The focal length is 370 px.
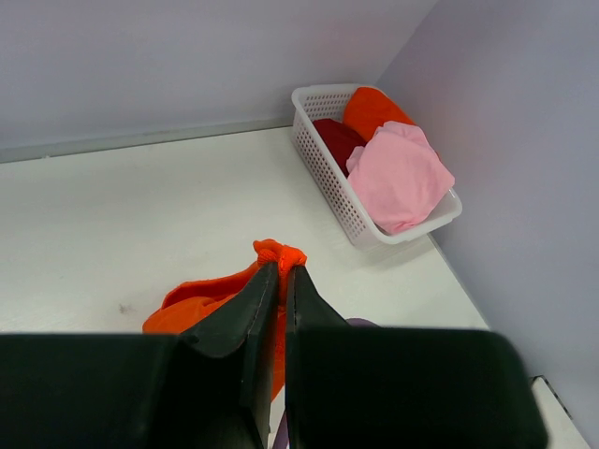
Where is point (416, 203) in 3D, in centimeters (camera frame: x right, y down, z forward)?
(22.8, -5.0, 68.7)

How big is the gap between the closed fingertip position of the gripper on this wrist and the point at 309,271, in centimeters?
48.6

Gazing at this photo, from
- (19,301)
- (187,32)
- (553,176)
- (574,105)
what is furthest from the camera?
(553,176)

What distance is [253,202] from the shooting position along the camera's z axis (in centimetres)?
65.2

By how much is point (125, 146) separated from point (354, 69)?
1.626 ft

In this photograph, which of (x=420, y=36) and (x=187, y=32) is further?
(x=420, y=36)

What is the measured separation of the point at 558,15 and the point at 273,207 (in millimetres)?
556

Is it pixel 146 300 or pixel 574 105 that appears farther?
pixel 574 105

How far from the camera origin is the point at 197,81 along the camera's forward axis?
0.601 meters

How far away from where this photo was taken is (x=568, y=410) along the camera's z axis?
2.359 feet

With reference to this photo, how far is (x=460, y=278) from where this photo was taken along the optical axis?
83.0 centimetres

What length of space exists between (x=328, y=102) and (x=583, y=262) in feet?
1.832

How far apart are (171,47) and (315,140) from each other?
0.269 metres

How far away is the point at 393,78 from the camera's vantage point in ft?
2.748

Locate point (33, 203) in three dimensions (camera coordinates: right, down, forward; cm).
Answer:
(-35.9, -3.6, 49.4)

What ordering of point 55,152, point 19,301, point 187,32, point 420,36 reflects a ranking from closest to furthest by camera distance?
point 19,301 → point 187,32 → point 55,152 → point 420,36

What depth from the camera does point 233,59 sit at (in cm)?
59.8

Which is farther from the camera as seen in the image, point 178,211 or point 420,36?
point 420,36

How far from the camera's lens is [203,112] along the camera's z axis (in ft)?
2.214

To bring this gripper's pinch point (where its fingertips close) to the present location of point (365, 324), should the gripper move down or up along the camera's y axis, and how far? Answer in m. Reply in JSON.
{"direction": "down", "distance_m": 0.144}

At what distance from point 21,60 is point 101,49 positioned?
9.0 cm

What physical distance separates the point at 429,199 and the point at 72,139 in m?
0.624

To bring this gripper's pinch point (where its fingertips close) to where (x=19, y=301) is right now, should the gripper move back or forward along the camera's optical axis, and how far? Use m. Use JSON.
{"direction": "forward", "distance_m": 0.284}

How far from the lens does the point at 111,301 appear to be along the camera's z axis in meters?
0.477

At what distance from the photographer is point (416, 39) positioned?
770mm

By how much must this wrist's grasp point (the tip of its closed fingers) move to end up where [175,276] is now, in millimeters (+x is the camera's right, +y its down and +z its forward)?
(-169, 50, 380)

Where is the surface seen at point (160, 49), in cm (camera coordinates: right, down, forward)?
(-19.2, -25.7, 51.3)
